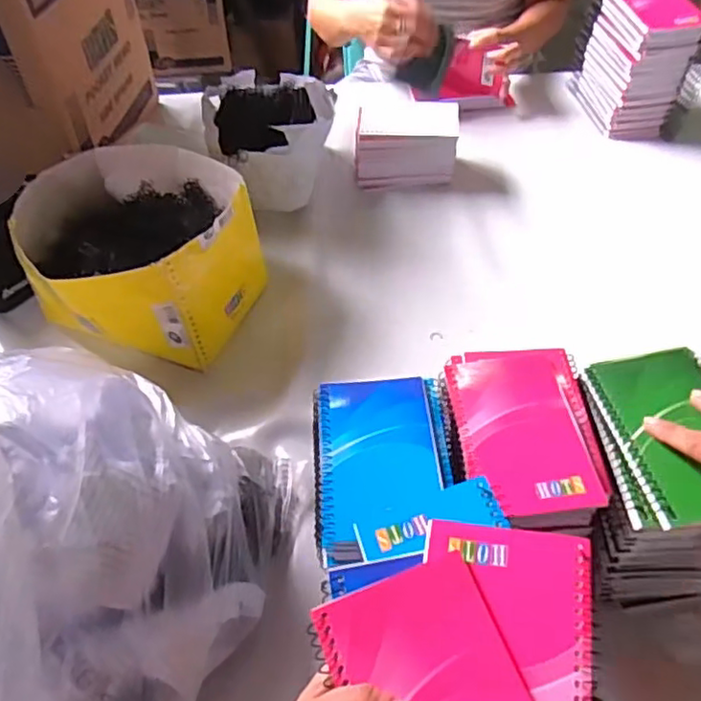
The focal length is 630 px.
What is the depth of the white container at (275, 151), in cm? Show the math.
Opposite edges: (283, 74), (283, 212)
Real span ≈ 19.4 cm
Apparent span = 212 − 74 = 138 px
Depth = focal length × real span / apparent span = 630 × 19.4 / 138 = 88.6 cm
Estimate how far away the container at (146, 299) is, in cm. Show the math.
Opposite edges: (13, 250), (263, 251)
Real span ≈ 27.9 cm
Apparent span = √((263 − 13)² + (251 − 250)²) = 250 px
Depth = focal length × real span / apparent span = 630 × 27.9 / 250 = 70.3 cm
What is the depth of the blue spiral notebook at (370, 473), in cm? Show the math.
Opposite edges: (361, 381), (361, 562)
Real span ≈ 13.0 cm
Apparent span = 562 − 381 = 181 px
Depth = focal length × real span / apparent span = 630 × 13.0 / 181 = 45.2 cm
